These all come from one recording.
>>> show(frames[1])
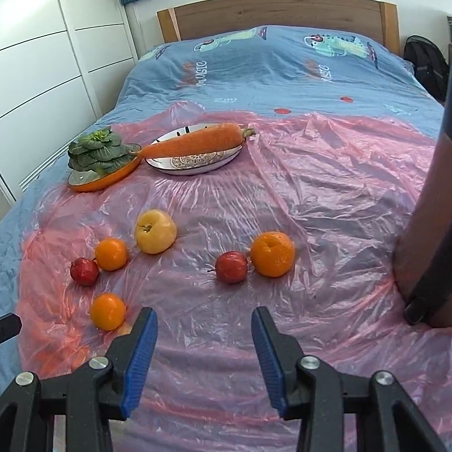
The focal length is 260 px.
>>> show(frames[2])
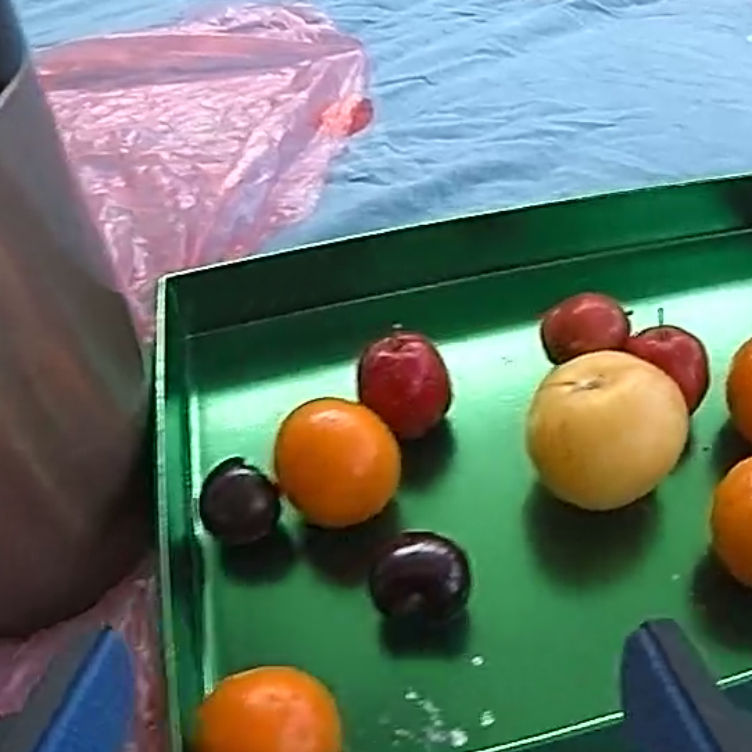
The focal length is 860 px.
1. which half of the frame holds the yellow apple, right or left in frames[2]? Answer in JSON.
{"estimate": "right"}
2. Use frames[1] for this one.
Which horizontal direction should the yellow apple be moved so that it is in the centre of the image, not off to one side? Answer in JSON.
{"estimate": "right"}
